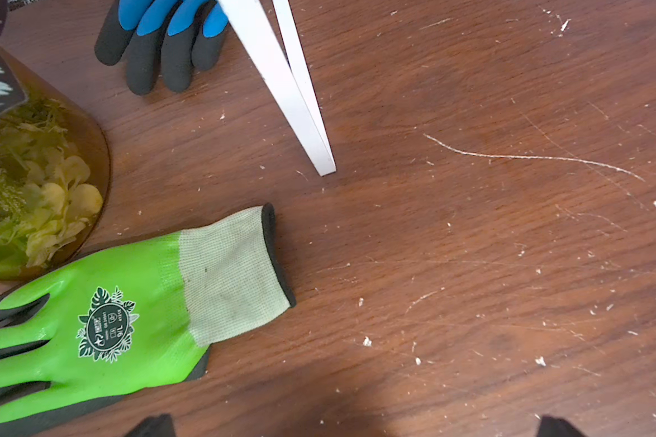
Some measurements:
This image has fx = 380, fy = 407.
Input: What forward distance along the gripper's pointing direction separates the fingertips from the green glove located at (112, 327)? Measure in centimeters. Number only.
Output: 12.4
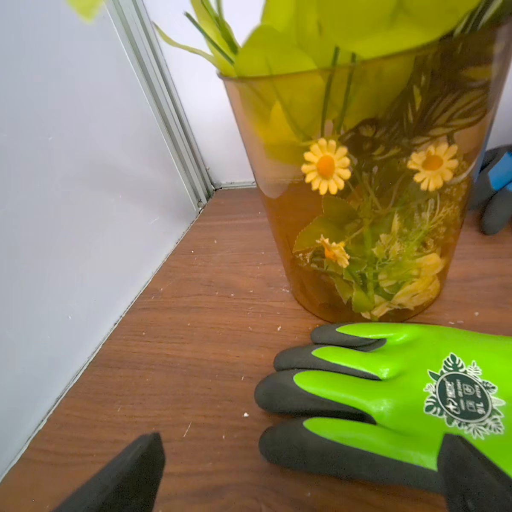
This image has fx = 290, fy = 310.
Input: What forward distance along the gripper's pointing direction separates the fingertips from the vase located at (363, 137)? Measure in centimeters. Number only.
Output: 8.5
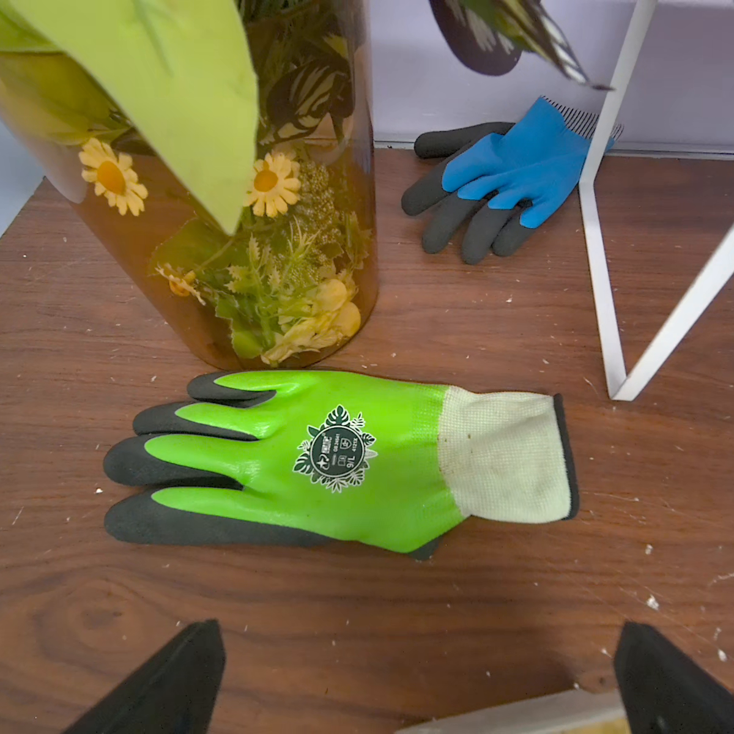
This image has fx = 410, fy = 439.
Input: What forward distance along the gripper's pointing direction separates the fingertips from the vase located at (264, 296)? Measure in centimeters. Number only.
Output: 14.6
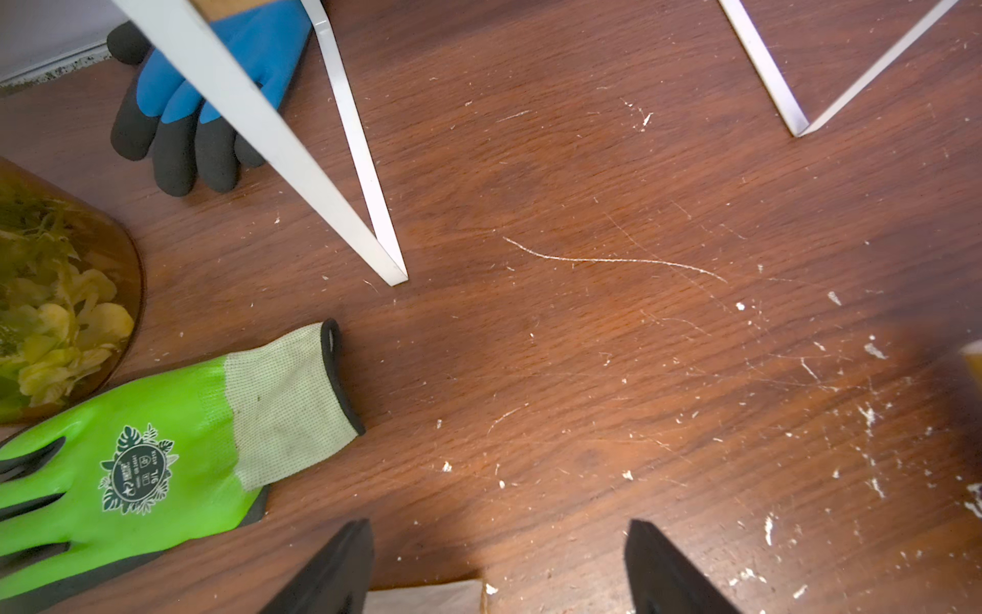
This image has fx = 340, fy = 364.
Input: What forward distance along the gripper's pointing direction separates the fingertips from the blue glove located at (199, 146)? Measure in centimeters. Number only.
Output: 17.7
